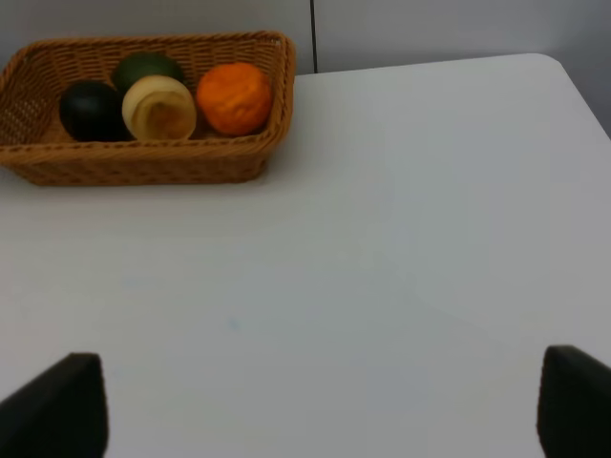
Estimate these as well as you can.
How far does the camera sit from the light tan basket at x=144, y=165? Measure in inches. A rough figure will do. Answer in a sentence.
In this image, the depth of the light tan basket at x=144, y=165 is roughly 20 inches.

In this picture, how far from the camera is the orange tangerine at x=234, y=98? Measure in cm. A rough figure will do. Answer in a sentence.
Relative to the camera, the orange tangerine at x=234, y=98 sits at a depth of 55 centimeters.

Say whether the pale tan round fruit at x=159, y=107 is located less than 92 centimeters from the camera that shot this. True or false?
True.

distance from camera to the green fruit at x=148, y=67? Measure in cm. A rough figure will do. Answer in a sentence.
Looking through the camera, the green fruit at x=148, y=67 is about 59 centimeters away.

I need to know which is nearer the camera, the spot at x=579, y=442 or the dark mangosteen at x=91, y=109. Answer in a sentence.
Between the spot at x=579, y=442 and the dark mangosteen at x=91, y=109, the one more in the foreground is the spot at x=579, y=442.

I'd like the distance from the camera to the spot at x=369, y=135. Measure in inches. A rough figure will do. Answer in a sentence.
The camera sees the spot at x=369, y=135 at a depth of 23 inches.

